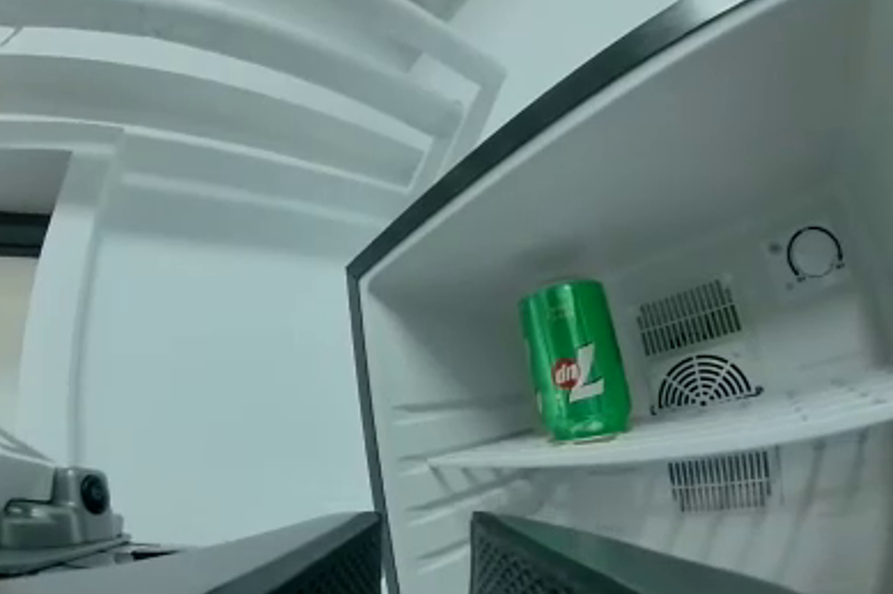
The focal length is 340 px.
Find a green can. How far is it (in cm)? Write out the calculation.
Location: (577, 370)
Opposite edges: (530, 372), (617, 351)
Apparent span = √((617 - 530)² + (372 - 351)²) = 89 px
True span ≈ 6.1 cm
Depth = focal length · true span / apparent span = 340 · 6.1 / 89 = 23.3 cm
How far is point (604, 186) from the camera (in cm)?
18.3
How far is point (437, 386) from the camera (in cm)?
30.0
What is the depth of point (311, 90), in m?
0.90
